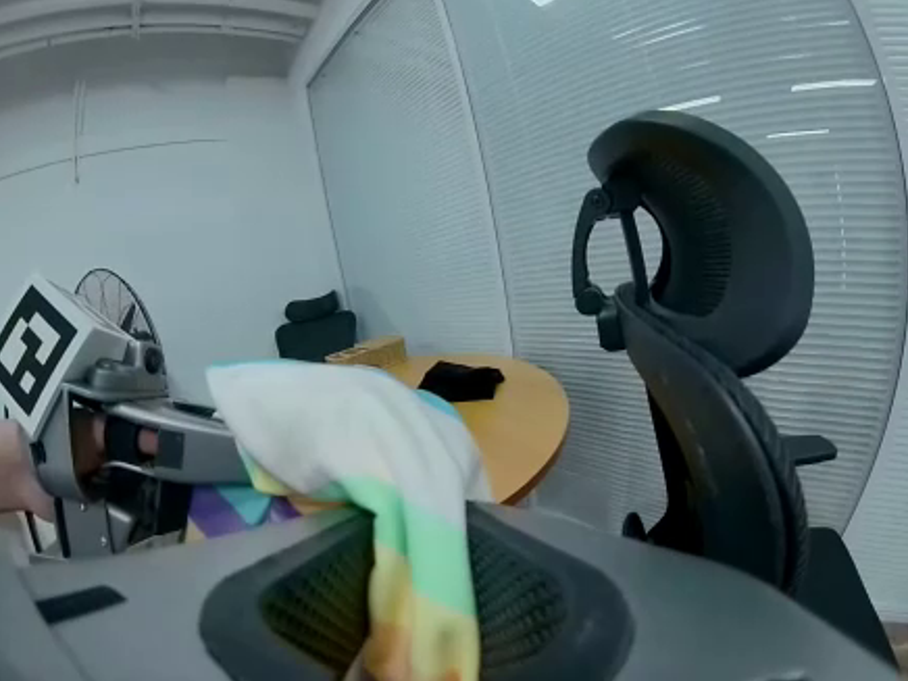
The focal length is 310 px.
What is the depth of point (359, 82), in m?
1.234
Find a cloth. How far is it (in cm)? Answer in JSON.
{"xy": [450, 382], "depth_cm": 78.1}
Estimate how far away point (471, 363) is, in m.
1.036
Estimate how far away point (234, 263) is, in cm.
153.8
